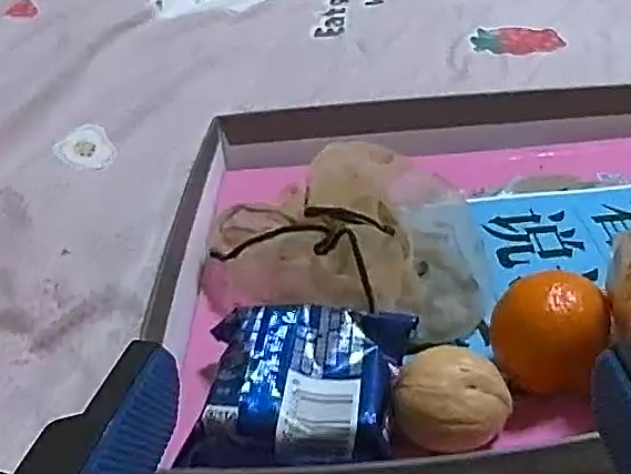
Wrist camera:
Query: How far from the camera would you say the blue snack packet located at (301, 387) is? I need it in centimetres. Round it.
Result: 19 cm
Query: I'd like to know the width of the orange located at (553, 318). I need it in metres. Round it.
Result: 0.04 m
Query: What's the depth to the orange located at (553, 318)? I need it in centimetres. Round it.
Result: 19 cm
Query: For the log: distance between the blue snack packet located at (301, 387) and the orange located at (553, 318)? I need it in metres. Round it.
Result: 0.08 m
